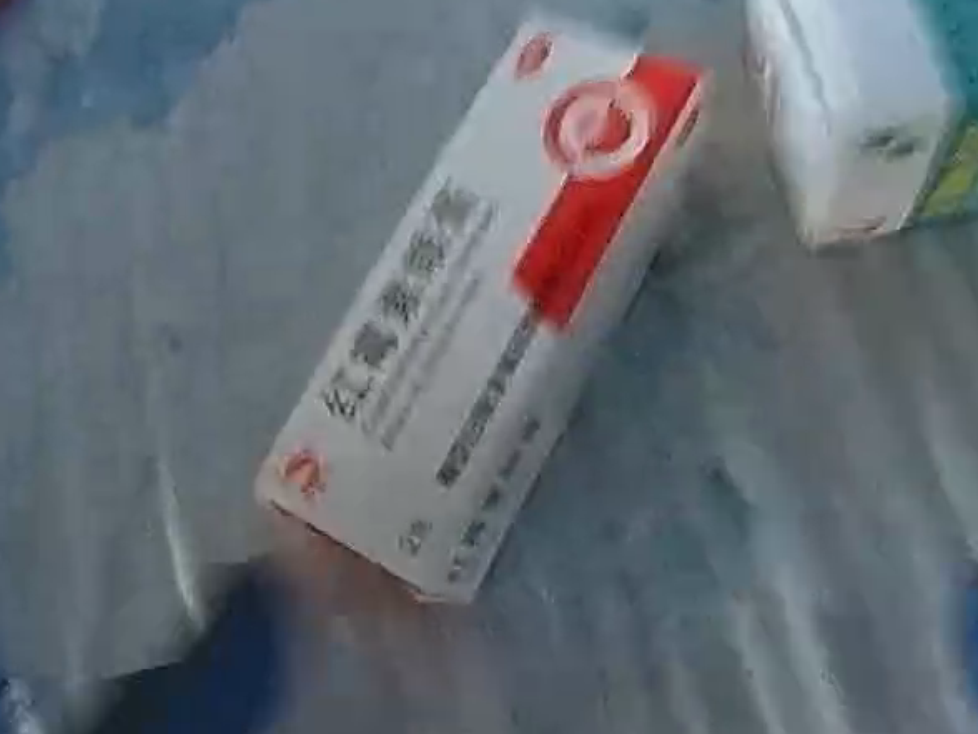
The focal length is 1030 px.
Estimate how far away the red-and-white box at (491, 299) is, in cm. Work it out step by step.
Real size ~ 7.3 cm
Edges: (356, 553), (631, 38)
Size in the image = sqrt((631 - 356)**2 + (553 - 38)**2) = 584 px
Distance = focal length * real size / size in the image = 1030 * 7.3 / 584 = 12.9 cm
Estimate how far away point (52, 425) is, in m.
0.139
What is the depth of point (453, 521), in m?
0.114
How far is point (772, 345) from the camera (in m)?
0.134
